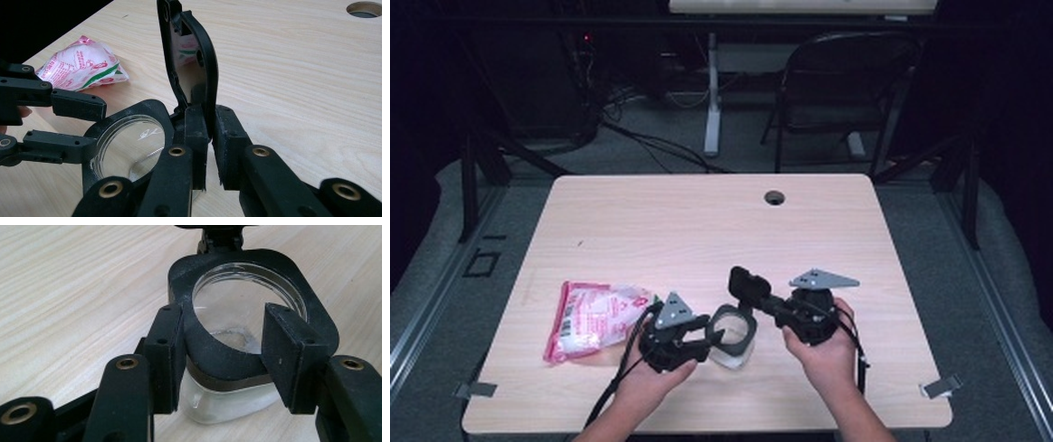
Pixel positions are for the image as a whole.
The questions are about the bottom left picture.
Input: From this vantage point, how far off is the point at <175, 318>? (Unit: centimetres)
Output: Roughly 8.8 cm.
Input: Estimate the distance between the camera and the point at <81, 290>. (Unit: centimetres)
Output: Roughly 22.4 cm.
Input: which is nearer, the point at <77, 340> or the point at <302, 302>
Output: The point at <302, 302>.
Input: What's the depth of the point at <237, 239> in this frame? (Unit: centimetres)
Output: Roughly 14.4 cm.
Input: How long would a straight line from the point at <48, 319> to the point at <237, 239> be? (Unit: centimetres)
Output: Roughly 15.7 cm.
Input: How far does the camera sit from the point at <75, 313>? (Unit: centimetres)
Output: Roughly 21.0 cm.
